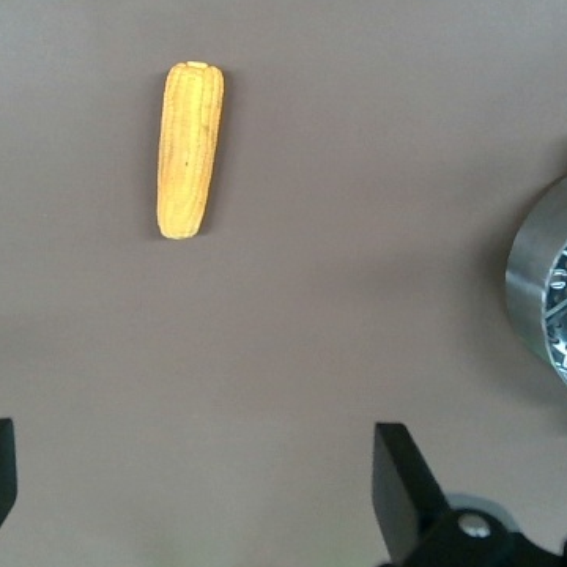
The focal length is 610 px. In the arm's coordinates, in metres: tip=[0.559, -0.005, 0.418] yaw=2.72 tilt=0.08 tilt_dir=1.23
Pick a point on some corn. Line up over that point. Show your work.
Corn: pixel (192, 98)
Where the gripper would land: (220, 189)
Offset right in the image ≈ -0.022 m
Offset up in the image ≈ 0.086 m
Image right, in the arm's axes = (cos(yaw), sin(yaw)) = (cos(2.72), sin(2.72)) = (-0.912, 0.409)
Image up, in the arm's axes = (-sin(yaw), cos(yaw)) = (-0.409, -0.912)
Move = offset right · image right + offset up · image up = -0.022 · (-0.912, 0.409) + 0.086 · (-0.409, -0.912) = (-0.015, -0.087) m
New position = tip + move = (0.559, -0.005) + (-0.015, -0.087) = (0.544, -0.092) m
Length of the move = √((-0.015)² + (-0.087)²) = 0.088 m
Lined up before moving (within 0.02 m)? 0.088 ≥ 0.02, so no
